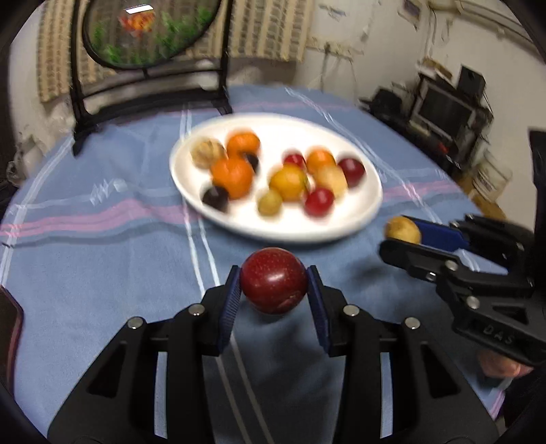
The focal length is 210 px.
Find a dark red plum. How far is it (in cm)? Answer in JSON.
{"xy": [273, 279], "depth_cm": 10.0}
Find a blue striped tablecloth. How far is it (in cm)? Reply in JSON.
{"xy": [102, 239], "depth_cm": 15.9}
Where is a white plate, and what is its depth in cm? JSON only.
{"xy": [355, 218], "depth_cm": 18.0}
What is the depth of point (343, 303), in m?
0.083
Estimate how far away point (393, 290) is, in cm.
16.4
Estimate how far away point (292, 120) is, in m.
0.327
